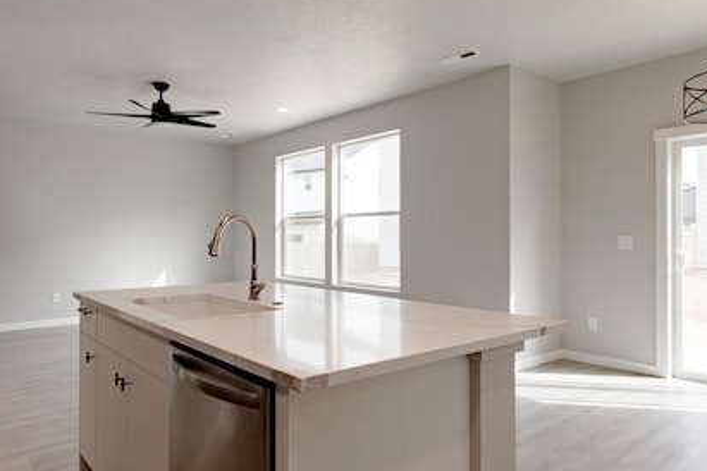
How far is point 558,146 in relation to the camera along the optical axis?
4.84 metres

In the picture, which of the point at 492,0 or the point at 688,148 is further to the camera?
the point at 688,148

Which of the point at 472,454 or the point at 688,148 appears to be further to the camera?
the point at 688,148

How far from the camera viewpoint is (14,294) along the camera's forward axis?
6207mm

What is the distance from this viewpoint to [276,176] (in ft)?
23.7

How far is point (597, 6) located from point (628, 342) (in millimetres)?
2796

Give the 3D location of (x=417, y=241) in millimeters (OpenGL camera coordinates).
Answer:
(652, -59, -5208)

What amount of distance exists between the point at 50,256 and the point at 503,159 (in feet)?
18.8

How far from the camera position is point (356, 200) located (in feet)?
20.3

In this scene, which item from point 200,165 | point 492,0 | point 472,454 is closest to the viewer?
point 472,454

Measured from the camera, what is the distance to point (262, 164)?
751cm

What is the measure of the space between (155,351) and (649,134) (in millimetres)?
4270

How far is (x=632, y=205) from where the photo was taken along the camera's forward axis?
438 cm

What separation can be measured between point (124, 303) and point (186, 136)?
19.1 feet

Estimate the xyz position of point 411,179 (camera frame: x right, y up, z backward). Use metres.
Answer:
(0.61, 0.59, -5.26)

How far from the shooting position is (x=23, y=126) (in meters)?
6.27

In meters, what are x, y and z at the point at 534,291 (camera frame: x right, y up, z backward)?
(1.62, -0.50, -4.55)

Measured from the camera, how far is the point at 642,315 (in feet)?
14.2

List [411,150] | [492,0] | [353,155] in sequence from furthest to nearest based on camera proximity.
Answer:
[353,155] > [411,150] > [492,0]

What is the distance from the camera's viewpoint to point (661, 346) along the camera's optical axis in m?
4.22

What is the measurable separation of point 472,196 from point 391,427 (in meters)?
3.60

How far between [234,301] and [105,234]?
5.52m

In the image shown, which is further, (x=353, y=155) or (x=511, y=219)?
(x=353, y=155)
